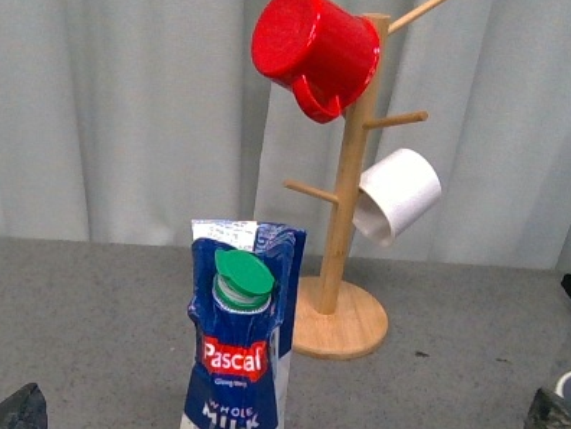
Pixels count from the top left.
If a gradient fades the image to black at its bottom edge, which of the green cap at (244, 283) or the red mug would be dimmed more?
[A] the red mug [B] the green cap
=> [B]
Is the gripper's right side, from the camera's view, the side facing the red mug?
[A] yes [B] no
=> [A]
